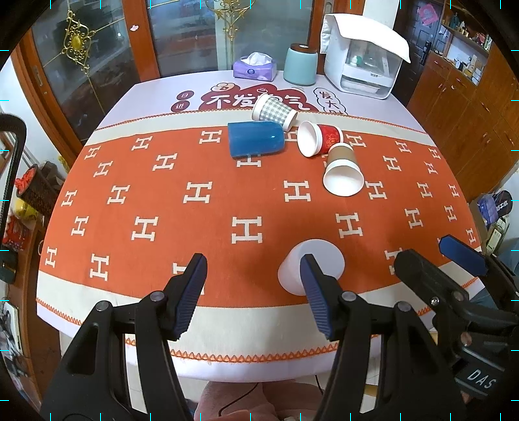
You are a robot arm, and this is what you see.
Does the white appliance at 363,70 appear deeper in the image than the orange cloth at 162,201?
yep

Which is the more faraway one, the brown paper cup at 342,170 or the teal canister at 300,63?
the teal canister

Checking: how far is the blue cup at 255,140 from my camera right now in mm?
355 millimetres

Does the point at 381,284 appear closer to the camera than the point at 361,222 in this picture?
yep

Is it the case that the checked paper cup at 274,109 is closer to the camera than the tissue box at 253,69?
yep

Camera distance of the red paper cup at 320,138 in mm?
348 millimetres

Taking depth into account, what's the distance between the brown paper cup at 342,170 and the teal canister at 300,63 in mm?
437 millimetres

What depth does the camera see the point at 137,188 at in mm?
349 millimetres

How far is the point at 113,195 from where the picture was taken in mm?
339 millimetres

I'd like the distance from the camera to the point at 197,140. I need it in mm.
418 millimetres

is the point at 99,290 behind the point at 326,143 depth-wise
nope

